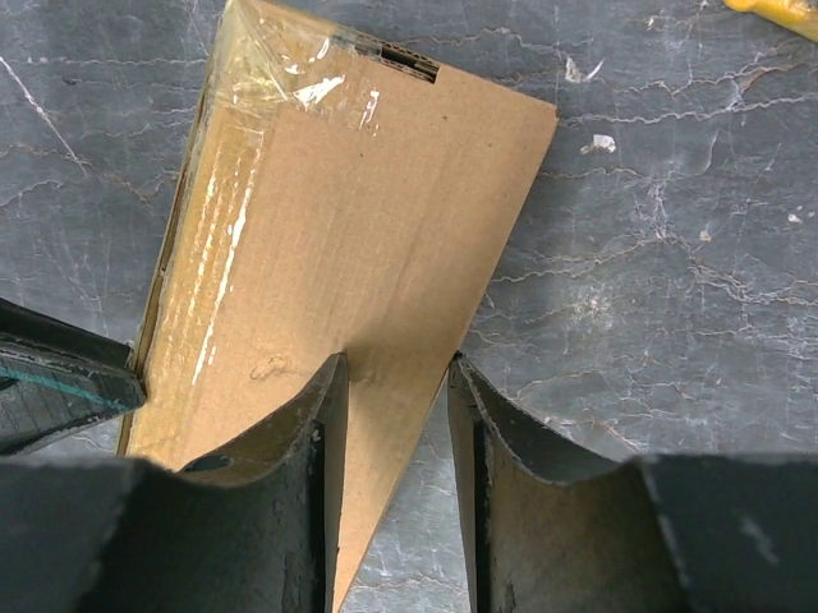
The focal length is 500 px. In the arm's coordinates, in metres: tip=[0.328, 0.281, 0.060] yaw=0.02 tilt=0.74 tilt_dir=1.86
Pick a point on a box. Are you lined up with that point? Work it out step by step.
Box: pixel (359, 173)
Going straight down, the gripper lands at: (399, 367)
Gap right in the picture ≈ -0.009 m
Gap up in the picture ≈ 0.056 m
Picture right, in the arm's axes = (cos(yaw), sin(yaw)) = (cos(0.02), sin(0.02)) = (1.000, 0.020)
Picture up, in the arm's axes = (-sin(yaw), cos(yaw)) = (-0.020, 1.000)
Move = gap right × picture right + gap up × picture up = -0.009 × (1.000, 0.020) + 0.056 × (-0.020, 1.000) = (-0.010, 0.056) m
New position = tip + move = (0.328, 0.281) + (-0.010, 0.056) = (0.318, 0.337) m
Length of the move = √((-0.010)² + 0.056²) = 0.057 m
Lined up (within 0.02 m)? 0.057 ≥ 0.02, so no
